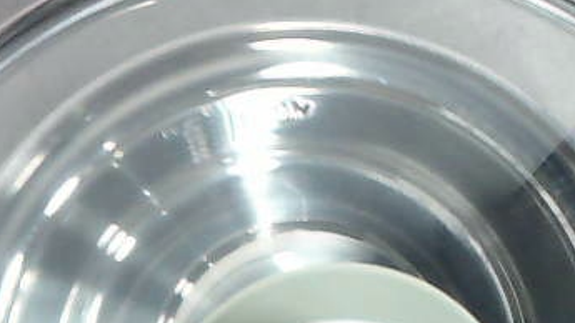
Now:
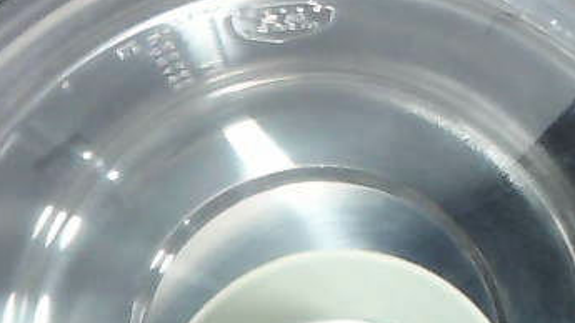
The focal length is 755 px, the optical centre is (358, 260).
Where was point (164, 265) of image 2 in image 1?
[185, 291]
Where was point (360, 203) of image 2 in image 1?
[339, 247]
